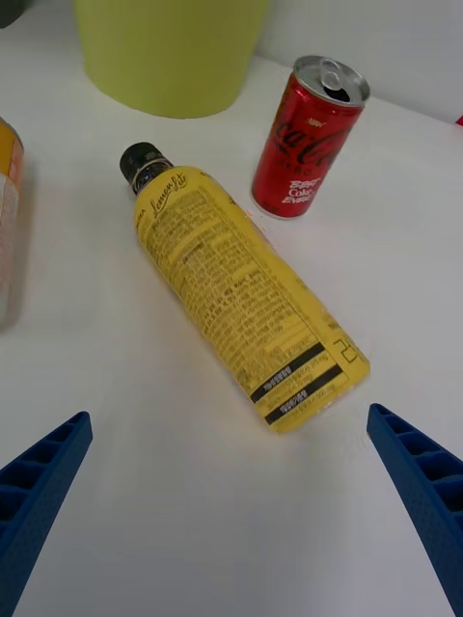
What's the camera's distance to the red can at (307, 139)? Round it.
About 25 cm
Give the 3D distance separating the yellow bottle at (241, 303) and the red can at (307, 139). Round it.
About 13 cm
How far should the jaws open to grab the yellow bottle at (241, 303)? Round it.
About 6 cm
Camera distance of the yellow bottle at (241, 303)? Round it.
About 19 cm
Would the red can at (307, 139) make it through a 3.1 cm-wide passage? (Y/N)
N
